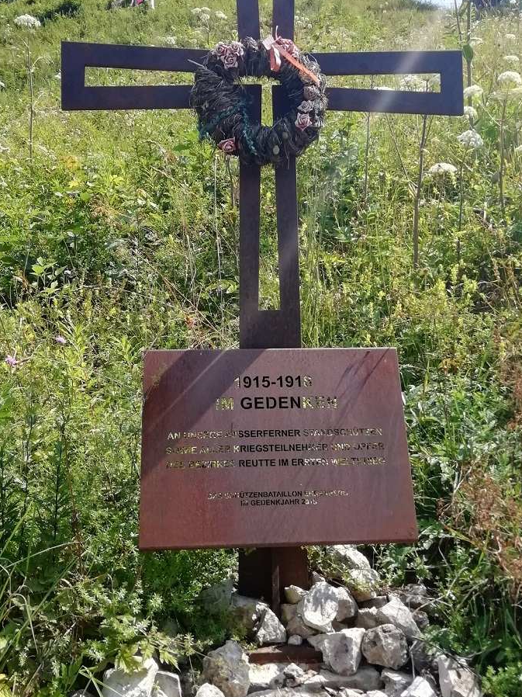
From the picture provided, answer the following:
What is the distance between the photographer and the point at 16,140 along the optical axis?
19.8ft

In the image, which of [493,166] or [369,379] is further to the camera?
[493,166]

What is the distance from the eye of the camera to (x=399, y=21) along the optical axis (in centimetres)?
1160

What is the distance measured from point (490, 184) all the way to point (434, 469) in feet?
8.61

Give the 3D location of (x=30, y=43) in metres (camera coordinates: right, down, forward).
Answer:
(-4.36, -5.79, 12.28)

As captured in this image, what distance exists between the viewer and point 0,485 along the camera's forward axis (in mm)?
2133

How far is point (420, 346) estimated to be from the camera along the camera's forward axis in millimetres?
3298

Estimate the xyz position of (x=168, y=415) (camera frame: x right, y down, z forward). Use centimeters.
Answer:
(-30, 22, 218)

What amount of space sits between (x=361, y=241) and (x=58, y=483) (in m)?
2.55

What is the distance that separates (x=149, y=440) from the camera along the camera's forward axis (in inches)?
85.1

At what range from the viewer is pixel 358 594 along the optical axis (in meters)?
2.39

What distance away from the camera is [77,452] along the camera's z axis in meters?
2.28

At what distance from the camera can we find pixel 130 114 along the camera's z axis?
685 centimetres

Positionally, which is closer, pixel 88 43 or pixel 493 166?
pixel 88 43

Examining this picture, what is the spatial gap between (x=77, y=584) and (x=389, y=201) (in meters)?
3.46

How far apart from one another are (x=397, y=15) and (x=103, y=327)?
11992 millimetres

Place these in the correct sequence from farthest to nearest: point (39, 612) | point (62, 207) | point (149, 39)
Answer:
point (149, 39), point (62, 207), point (39, 612)

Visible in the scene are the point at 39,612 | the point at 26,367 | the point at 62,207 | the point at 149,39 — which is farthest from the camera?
the point at 149,39

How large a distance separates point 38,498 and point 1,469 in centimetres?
17

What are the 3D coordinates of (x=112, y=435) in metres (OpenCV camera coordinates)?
(-0.54, 0.32, 2.40)

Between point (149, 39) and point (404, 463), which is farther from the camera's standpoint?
point (149, 39)

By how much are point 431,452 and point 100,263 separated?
7.93 feet

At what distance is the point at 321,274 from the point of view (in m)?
4.02
